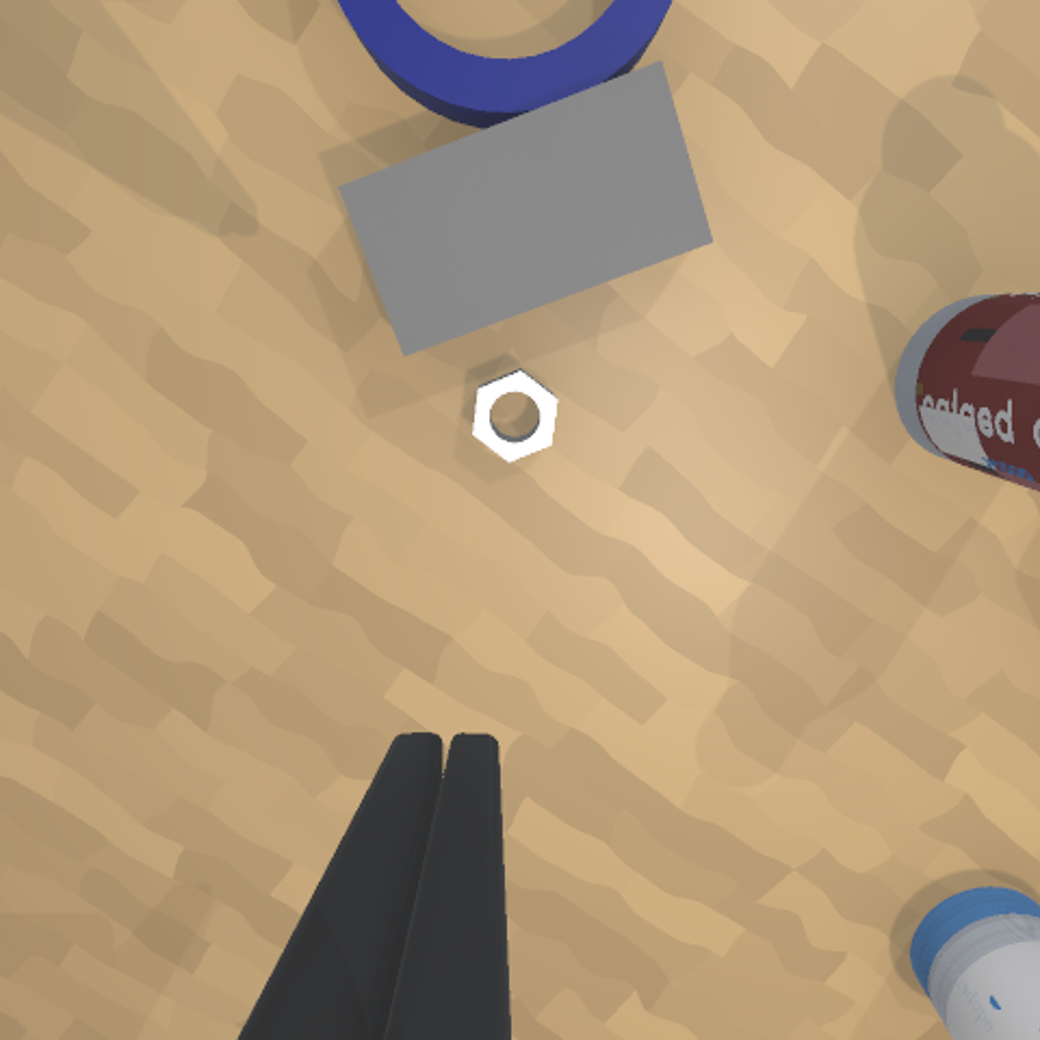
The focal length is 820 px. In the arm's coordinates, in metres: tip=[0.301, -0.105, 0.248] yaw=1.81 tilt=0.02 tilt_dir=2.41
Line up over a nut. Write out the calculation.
Nut: pixel (525, 440)
Spot straight below the gripper: (492, 467)
Gap right in the image ≈ 0.011 m
Gap up in the image ≈ 0.012 m
Image right, in the arm's axes = (cos(yaw), sin(yaw)) = (cos(1.81), sin(1.81)) = (-0.237, 0.972)
Image up, in the arm's axes = (-sin(yaw), cos(yaw)) = (-0.972, -0.237)
Move = gap right × image right + gap up × image up = 0.011 × (-0.237, 0.972) + 0.012 × (-0.972, -0.237) = (-0.014, 0.008) m
Goal = tip + move = (0.301, -0.105) + (-0.014, 0.008) = (0.287, -0.097) m
Distance to move = √((-0.014)² + 0.008²) = 0.016 m
Lined up before moving (within 0.02 m)? 0.016 < 0.02, so yes
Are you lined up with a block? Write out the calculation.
Block: pixel (529, 211)
Spot straight below the gripper: (492, 467)
Gap right in the image ≈ 0.012 m
Gap up in the image ≈ 0.079 m
Image right, in the arm's axes = (cos(yaw), sin(yaw)) = (cos(1.81), sin(1.81)) = (-0.237, 0.972)
Image up, in the arm's axes = (-sin(yaw), cos(yaw)) = (-0.972, -0.237)
Move = gap right × image right + gap up × image up = 0.012 × (-0.237, 0.972) + 0.079 × (-0.972, -0.237) = (-0.080, -0.007) m
Goal = tip + move = (0.301, -0.105) + (-0.080, -0.007) = (0.221, -0.112) m
Distance to move = √((-0.080)² + (-0.007)²) = 0.080 m
Lined up (within 0.02 m)? 0.080 ≥ 0.02, so no
